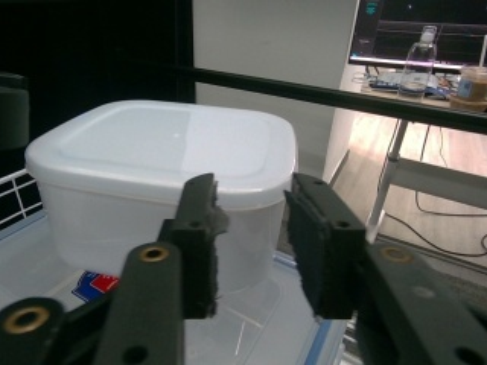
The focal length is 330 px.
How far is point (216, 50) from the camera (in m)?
1.624
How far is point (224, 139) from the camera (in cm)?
18.6
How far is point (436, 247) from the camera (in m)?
1.579
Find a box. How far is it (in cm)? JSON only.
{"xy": [111, 163], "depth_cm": 14.4}
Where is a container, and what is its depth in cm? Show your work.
Position in the image: (480, 78)
Edges: (475, 101), (482, 68)
Size in the image = sqrt((482 - 475)^2 + (101 - 68)^2) = 34 px
Real size: about 9.0 cm
Depth = focal length * real size / size in the image = 330 * 9.0 / 34 = 87.4 cm
